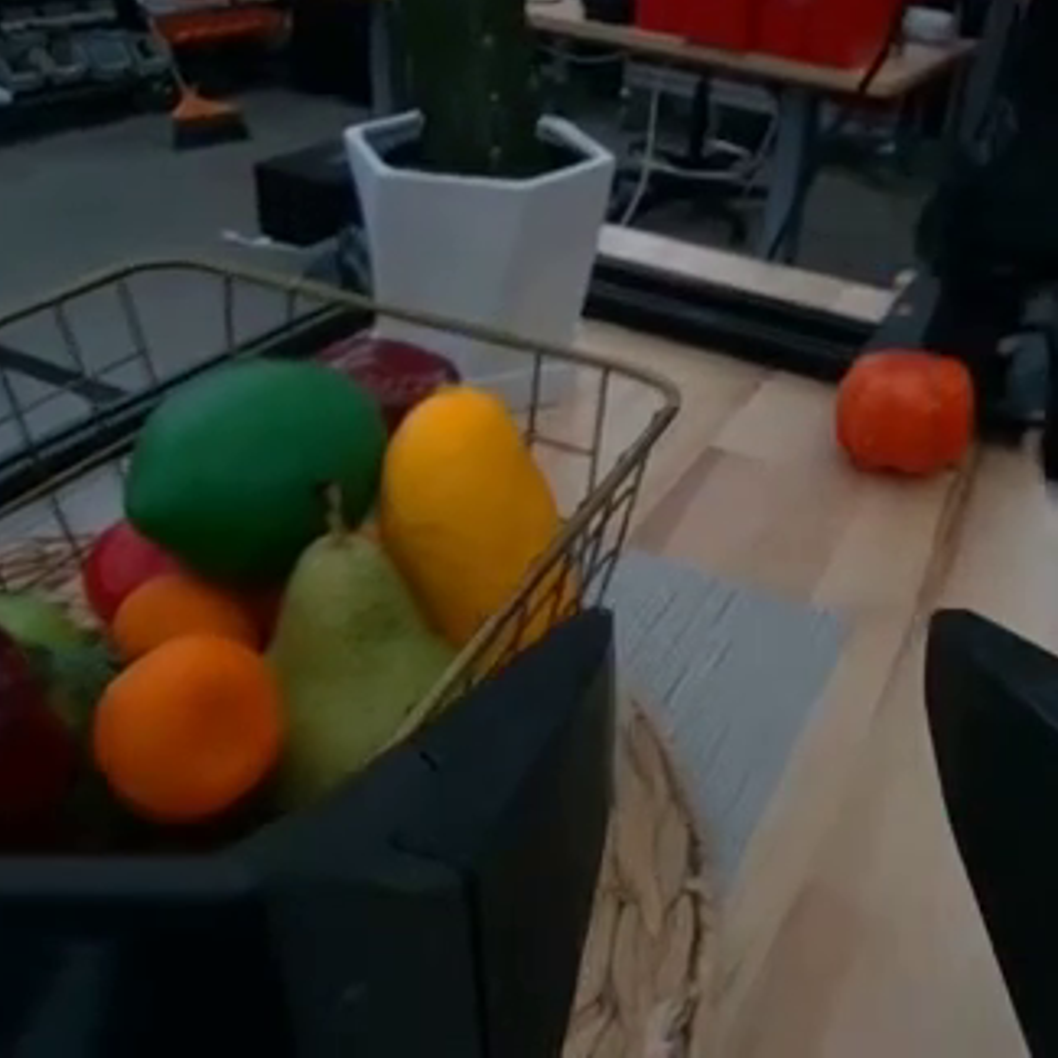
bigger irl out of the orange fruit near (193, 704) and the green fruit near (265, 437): the green fruit
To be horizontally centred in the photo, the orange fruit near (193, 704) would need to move right.
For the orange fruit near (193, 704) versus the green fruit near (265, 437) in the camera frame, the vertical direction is down.
